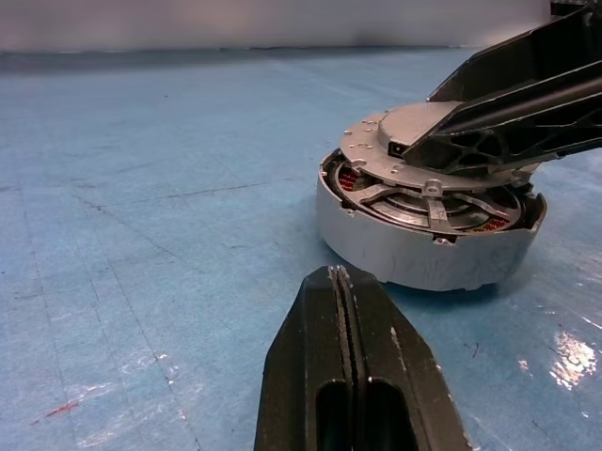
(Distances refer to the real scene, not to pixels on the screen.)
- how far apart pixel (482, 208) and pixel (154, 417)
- Approximately 12.8 cm.
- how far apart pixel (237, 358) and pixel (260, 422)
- Approximately 6.3 cm.
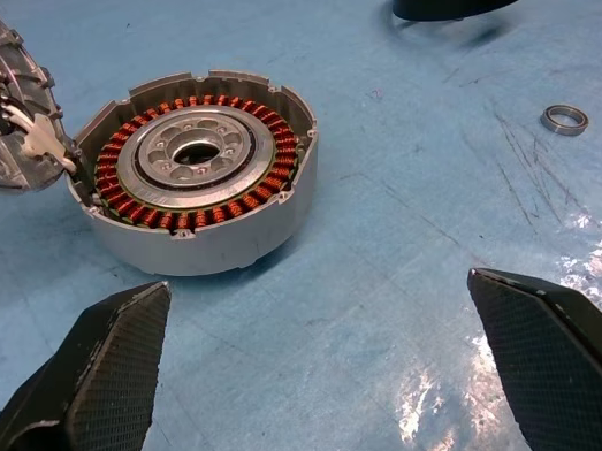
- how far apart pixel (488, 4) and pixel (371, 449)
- Approximately 25.0 cm.
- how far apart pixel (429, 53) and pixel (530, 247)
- Approximately 13.7 cm.
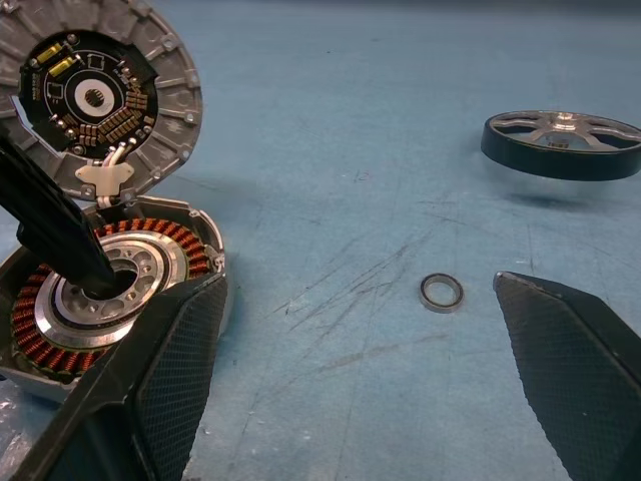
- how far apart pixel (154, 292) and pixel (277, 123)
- Approximately 17.9 cm.
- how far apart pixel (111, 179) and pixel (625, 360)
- Approximately 18.9 cm.
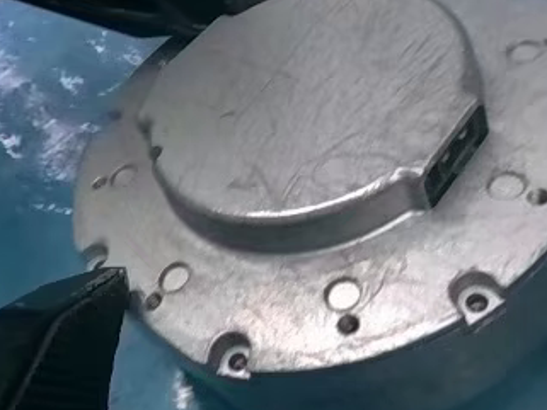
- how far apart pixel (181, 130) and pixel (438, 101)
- Approximately 4.2 cm.
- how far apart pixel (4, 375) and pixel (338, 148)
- Approximately 5.5 cm.
